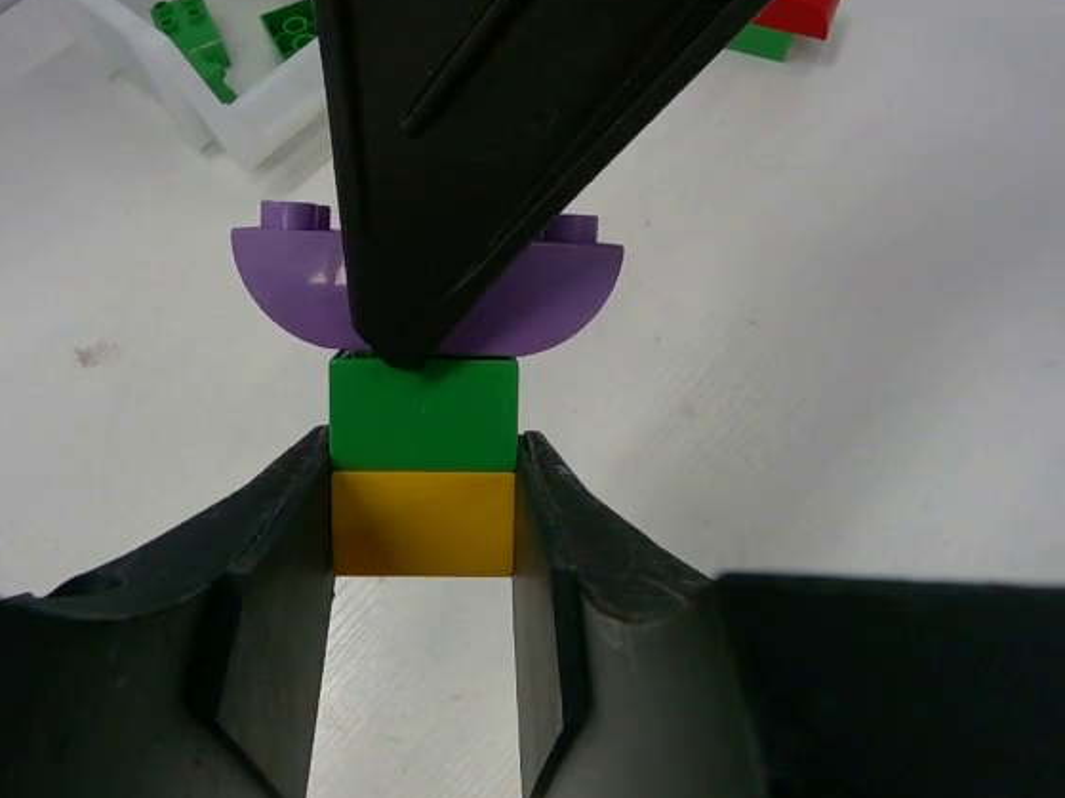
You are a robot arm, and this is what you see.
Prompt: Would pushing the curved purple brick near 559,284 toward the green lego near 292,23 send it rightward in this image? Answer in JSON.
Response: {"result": "no"}

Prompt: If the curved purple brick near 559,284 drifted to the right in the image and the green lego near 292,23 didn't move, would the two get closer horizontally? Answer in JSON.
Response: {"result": "no"}

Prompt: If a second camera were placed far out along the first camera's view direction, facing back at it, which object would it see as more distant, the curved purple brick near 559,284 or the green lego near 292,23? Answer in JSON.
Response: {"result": "the curved purple brick"}

